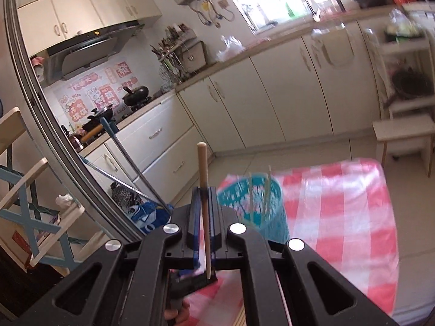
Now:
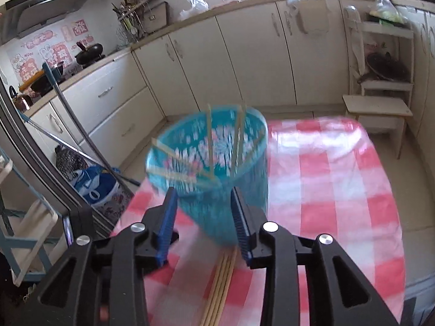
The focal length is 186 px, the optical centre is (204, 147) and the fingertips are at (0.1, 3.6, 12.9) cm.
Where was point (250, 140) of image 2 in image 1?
[275, 196]
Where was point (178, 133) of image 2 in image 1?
[225, 193]
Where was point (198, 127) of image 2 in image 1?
[239, 188]
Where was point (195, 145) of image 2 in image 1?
[238, 200]
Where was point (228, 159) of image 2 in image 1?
[262, 208]
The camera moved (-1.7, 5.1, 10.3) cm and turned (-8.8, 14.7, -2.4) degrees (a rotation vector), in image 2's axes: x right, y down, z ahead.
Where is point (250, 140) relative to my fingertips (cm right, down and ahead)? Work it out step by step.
In image 1: (275, 196)
Lens distortion: too large to triangulate
Depth ≈ 23.0 cm
Right of the camera = (x - centre x) · depth / focal length = (250 - 204) · 23.0 / 186 = 5.7 cm
Down from the camera = (y - centre y) · depth / focal length = (140 - 147) · 23.0 / 186 = -0.9 cm
From the fingertips = (right, down, depth) - fingertips = (5.7, -0.9, 23.0) - (0.1, 3.6, 12.9) = (5.6, -4.5, 10.1) cm
Between the fingers? no
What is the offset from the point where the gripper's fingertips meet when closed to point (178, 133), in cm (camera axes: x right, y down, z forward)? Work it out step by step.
In image 1: (225, 193)
Lens distortion: too large to triangulate
Depth ≈ 24.0 cm
Right of the camera = (x - centre x) · depth / focal length = (178 - 204) · 24.0 / 186 = -3.4 cm
Down from the camera = (y - centre y) · depth / focal length = (133 - 147) · 24.0 / 186 = -1.8 cm
From the fingertips = (right, down, depth) - fingertips = (-3.4, -1.8, 24.0) - (0.1, 3.6, 12.9) = (-3.5, -5.4, 11.1) cm
Between the fingers? no
